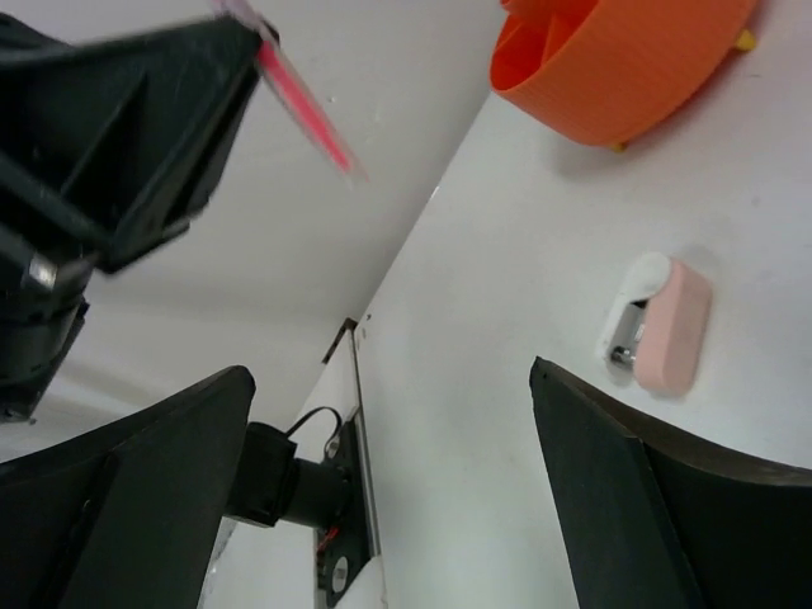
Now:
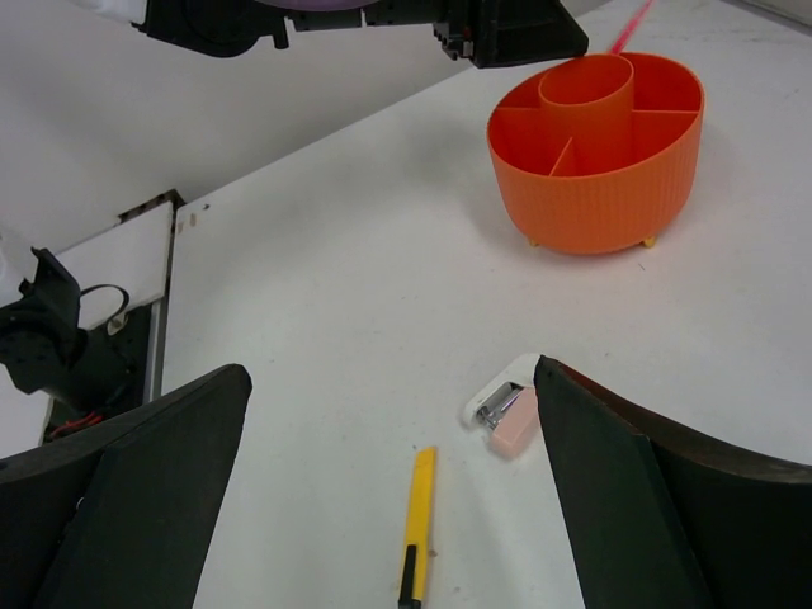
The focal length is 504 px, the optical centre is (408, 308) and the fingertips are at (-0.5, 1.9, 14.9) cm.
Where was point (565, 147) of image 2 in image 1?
[551, 25]
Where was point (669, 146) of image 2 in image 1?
out of view
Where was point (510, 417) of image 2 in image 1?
[644, 346]
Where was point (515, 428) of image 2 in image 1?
[656, 355]
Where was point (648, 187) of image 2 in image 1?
out of view
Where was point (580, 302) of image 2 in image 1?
[695, 166]
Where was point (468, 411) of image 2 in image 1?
[599, 361]
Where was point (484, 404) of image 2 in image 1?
[612, 344]
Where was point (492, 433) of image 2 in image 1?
[635, 373]
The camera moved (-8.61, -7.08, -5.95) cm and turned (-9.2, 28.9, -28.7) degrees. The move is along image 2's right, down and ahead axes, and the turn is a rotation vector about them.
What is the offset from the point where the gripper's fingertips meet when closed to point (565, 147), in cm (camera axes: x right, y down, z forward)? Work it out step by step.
Same point in image 1: (551, 25)
Lens distortion: small
Corrected for the turn = (551, 25) rotated by (9.2, -28.9, 28.7) degrees = (444, -15)
Shift in y = -15 − 147 = -162 px
Pixels from centre = -15 − 308 = -323 px
Depth = (focal length × move down − pixels from centre × move ahead) / shift = (504 × (-7.08) − (-323) × (-5.95)) / (-162) = (-3568.32 − 1921.85) / (-162) = -5490.17 / (-162) = 33.9 cm
Right of the camera = (x − centre x) × depth / focal length = (565 − 408) × 33.9 / 504 = 10.6 cm
Down from the camera = (y − centre y) × depth / focal length = (147 − 308) × 33.9 / 504 = -10.8 cm
From the fingertips = (right, down, depth) − fingertips = (10.6, -10.8, 33.9) − (-0.5, 1.9, 14.9) = (11.1, -12.7, 19.0) cm
Between the fingers? no
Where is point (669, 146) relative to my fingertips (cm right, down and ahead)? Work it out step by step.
Same point in image 1: out of view, so can't triangulate
Estimated depth ≈ 31.0 cm
Right of the camera ≈ 16.3 cm
Down from the camera ≈ -10.1 cm
From the fingertips = (right, down, depth) − fingertips = (16.3, -10.1, 31.0) − (-0.5, 1.9, 14.9) = (16.8, -12.0, 16.1) cm
Between the fingers? no
